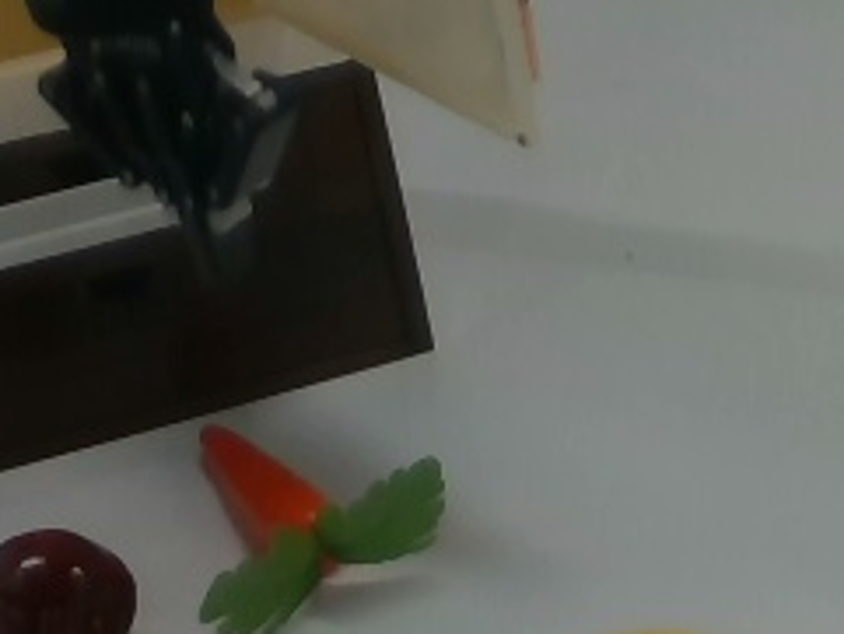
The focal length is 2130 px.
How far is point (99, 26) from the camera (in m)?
0.794
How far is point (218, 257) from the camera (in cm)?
88.2
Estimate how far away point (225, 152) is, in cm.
82.9
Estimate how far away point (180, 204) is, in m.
0.876
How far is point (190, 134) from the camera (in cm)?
84.1
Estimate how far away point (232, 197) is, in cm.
84.5
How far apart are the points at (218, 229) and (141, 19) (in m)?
0.108
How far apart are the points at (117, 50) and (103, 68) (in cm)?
1.0
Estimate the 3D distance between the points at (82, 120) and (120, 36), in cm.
8.8
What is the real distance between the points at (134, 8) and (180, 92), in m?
0.044
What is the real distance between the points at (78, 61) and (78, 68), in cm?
0.4
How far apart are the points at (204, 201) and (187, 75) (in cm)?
6.3
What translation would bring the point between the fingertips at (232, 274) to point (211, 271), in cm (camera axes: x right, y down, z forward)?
-0.6, -0.1, -1.3
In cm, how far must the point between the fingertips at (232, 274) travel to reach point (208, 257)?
2.0
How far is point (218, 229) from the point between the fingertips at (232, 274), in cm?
3.2
